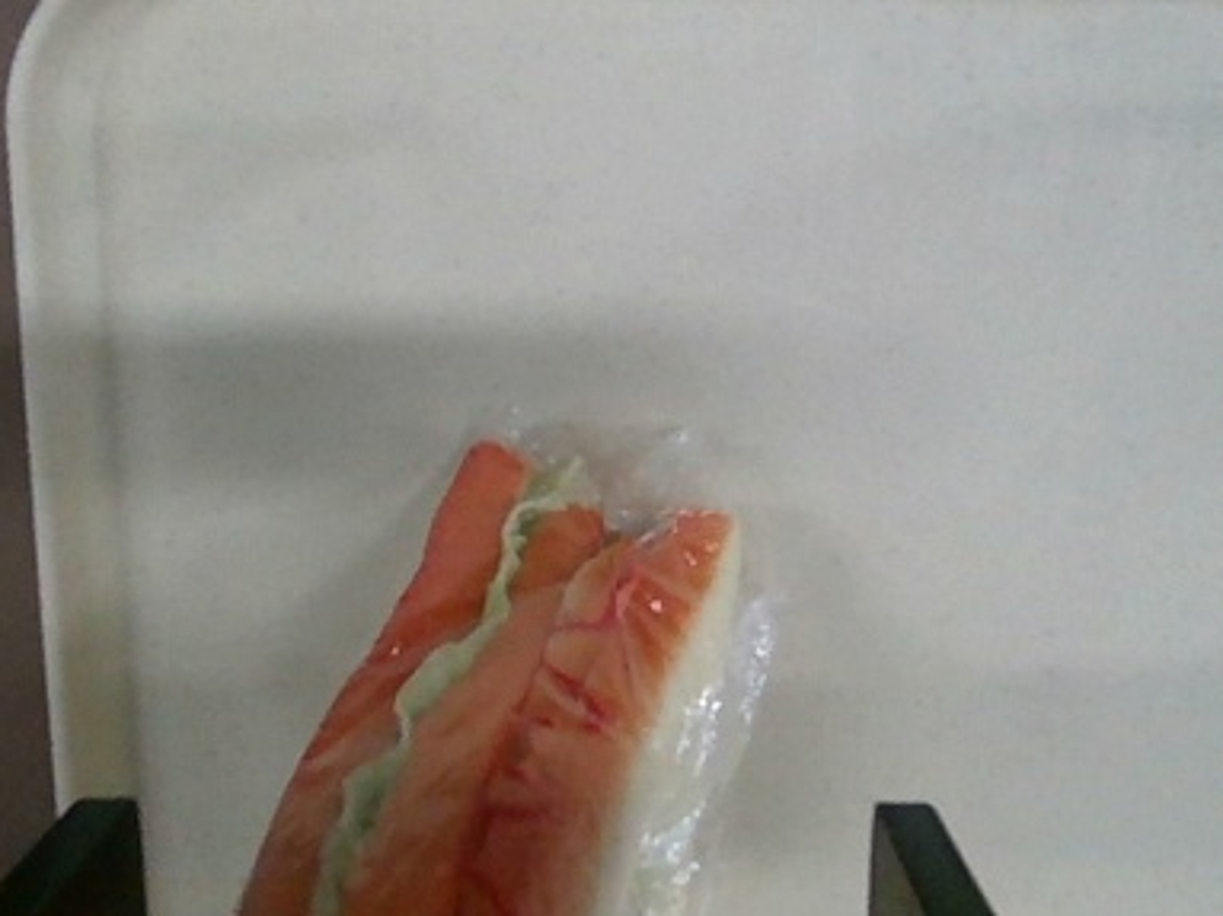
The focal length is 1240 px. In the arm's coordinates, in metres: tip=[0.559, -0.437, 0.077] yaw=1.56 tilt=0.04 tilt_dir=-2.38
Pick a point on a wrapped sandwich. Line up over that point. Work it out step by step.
Wrapped sandwich: at (486, 809)
Spot straight below the gripper: (517, 821)
Gap right in the image ≈ -0.004 m
Gap up in the image ≈ 0.003 m
Image right, in the arm's axes = (cos(yaw), sin(yaw)) = (cos(1.56), sin(1.56)) = (0.011, 1.000)
Image up, in the arm's axes = (-sin(yaw), cos(yaw)) = (-1.000, 0.011)
Move = gap right × image right + gap up × image up = -0.004 × (0.011, 1.000) + 0.003 × (-1.000, 0.011) = (-0.003, -0.004) m
Goal = tip + move = (0.559, -0.437) + (-0.003, -0.004) = (0.556, -0.441) m
Distance to move = √((-0.003)² + (-0.004)²) = 0.005 m
Lined up before moving (within 0.02 m)? 0.005 < 0.02, so yes
